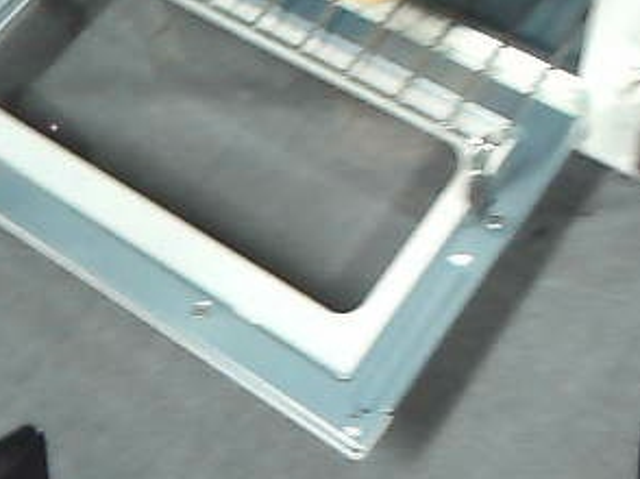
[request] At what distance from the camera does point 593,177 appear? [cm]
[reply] It's about 43.2 cm away.
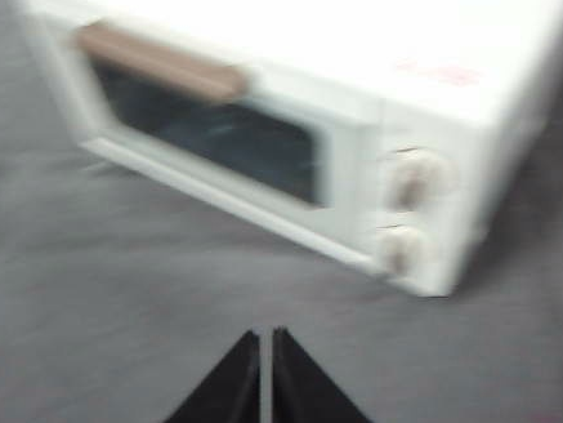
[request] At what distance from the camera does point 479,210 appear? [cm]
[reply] It's about 40.2 cm away.
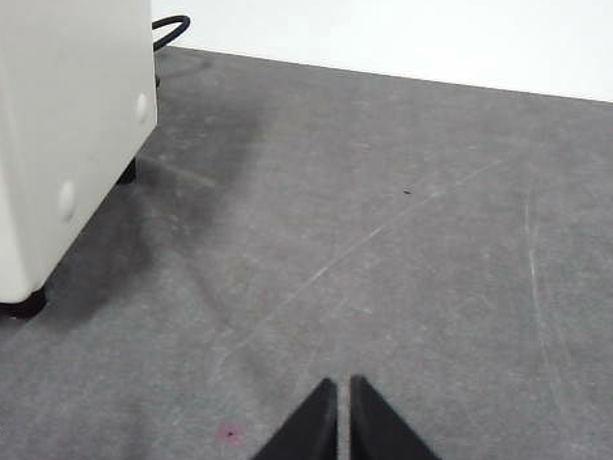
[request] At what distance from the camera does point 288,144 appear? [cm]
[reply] It's about 50.2 cm away.
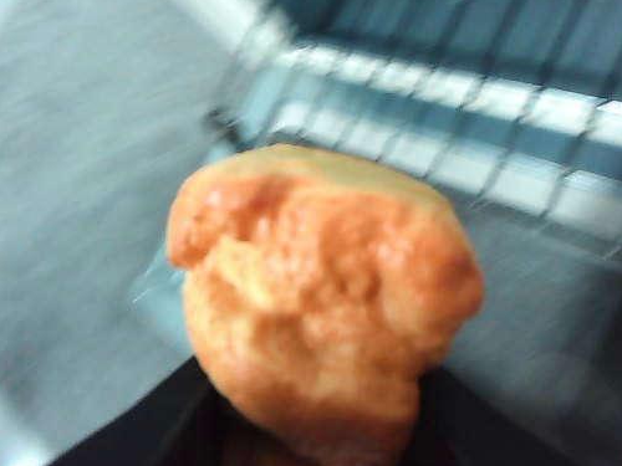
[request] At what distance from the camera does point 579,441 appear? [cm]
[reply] It's about 23.4 cm away.
